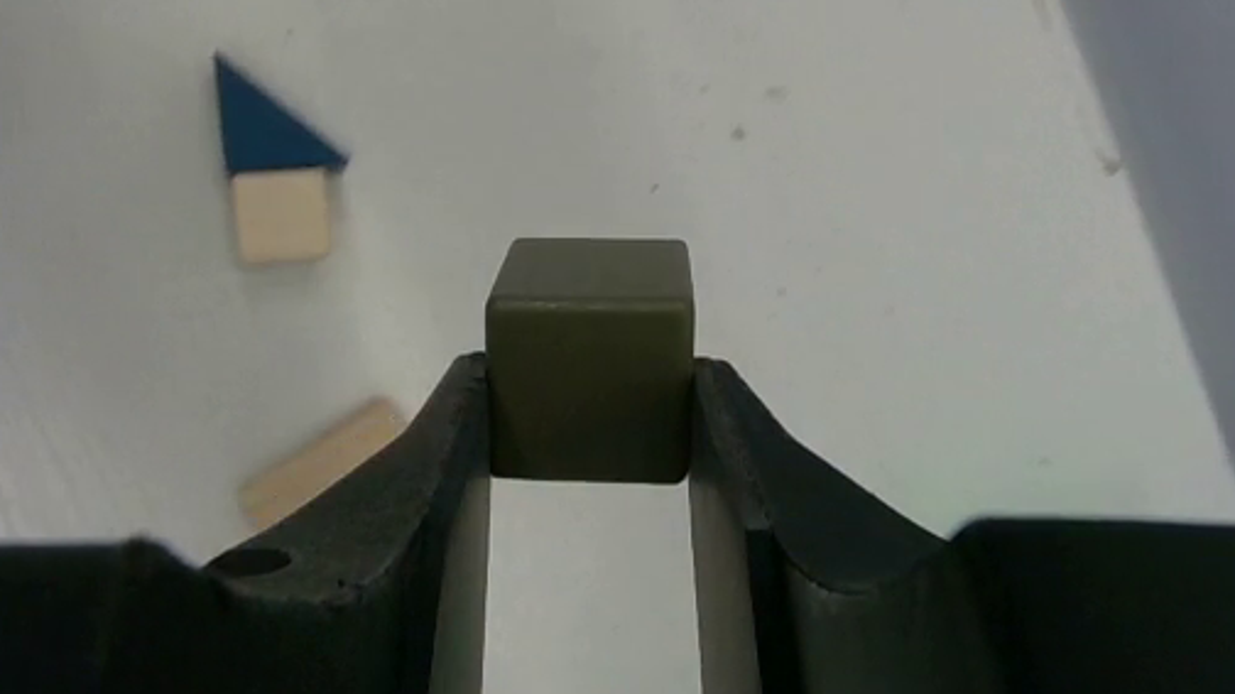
Prompt: If the image is rotated 180 degrees, which side of the small tan wooden cube at (278, 204) does the small olive-brown cube at (586, 315) end up on: right or left?
Response: left

Prompt: Sweeping a ruler's edge top-to-bottom across the picture, which object does it meet first, the tan oblong wooden block at (265, 486) or the small tan wooden cube at (278, 204)?
Response: the small tan wooden cube

Prompt: Does the tan oblong wooden block at (265, 486) fail to be farther from the camera than the small olive-brown cube at (586, 315)?
Response: no

Prompt: Would rotating the camera to the right push the small tan wooden cube at (278, 204) further from the centre of view?
Response: yes

Prompt: If the small olive-brown cube at (586, 315) were shoved straight away from the tan oblong wooden block at (265, 486), which way would it slide in the camera's view, right or left?
Response: right

Prompt: If the true camera distance of the small olive-brown cube at (586, 315) were mistakenly recorded as the distance of the small tan wooden cube at (278, 204), would the recorded value for the small tan wooden cube at (278, 204) be too low or too high?
Response: too low

